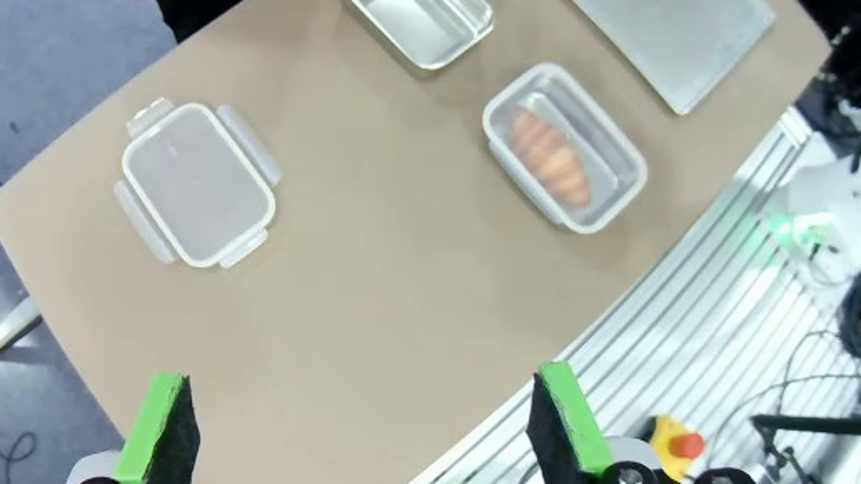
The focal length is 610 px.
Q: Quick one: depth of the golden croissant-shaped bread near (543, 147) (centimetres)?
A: Around 68 cm.
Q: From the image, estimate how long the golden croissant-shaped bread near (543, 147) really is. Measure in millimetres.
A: I make the golden croissant-shaped bread near (543, 147) about 137 mm.
